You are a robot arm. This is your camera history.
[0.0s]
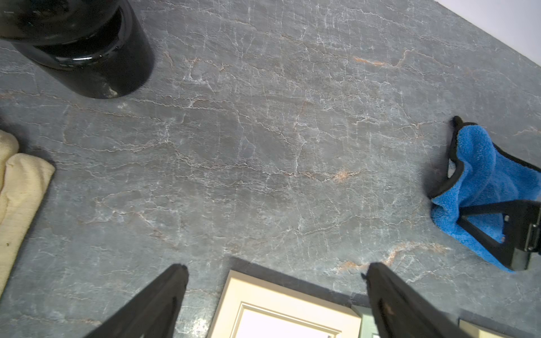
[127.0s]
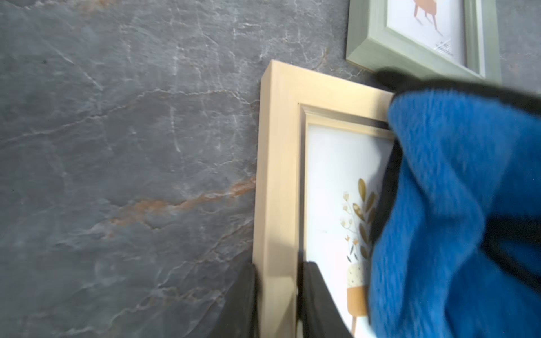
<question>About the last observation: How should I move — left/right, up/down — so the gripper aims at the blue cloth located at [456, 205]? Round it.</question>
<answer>Just 8 cm to the right and 3 cm up.</answer>
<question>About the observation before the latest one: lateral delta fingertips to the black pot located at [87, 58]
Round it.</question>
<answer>It's 14 cm to the left.</answer>
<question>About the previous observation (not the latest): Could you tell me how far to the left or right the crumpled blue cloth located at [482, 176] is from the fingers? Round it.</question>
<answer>29 cm to the right, approximately.</answer>
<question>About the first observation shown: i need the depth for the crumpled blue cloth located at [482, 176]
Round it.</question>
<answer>26 cm or so.</answer>
